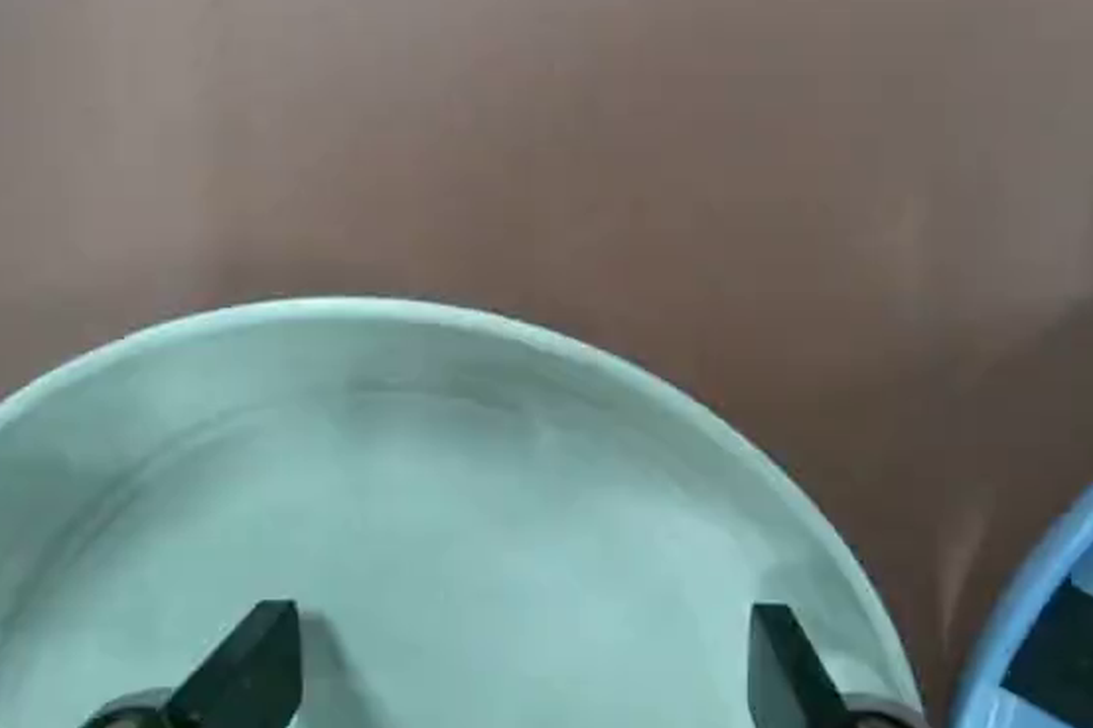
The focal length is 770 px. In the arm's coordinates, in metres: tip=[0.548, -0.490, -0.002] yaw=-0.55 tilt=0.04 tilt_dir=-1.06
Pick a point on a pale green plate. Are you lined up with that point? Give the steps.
Pale green plate: at (523, 543)
Where the gripper would land: (529, 614)
Error right in the image ≈ -0.001 m
Error up in the image ≈ 0.021 m
Image right, in the arm's axes = (cos(yaw), sin(yaw)) = (cos(-0.55), sin(-0.55)) = (0.853, -0.523)
Image up, in the arm's axes = (-sin(yaw), cos(yaw)) = (0.523, 0.853)
Move = error right × image right + error up × image up = -0.001 × (0.853, -0.523) + 0.021 × (0.523, 0.853) = (0.010, 0.018) m
Target = tip + move = (0.548, -0.490) + (0.010, 0.018) = (0.558, -0.472) m
Length of the move = √(0.010² + 0.018²) = 0.021 m
Lined up (within 0.02 m)? 0.021 ≥ 0.02, so no
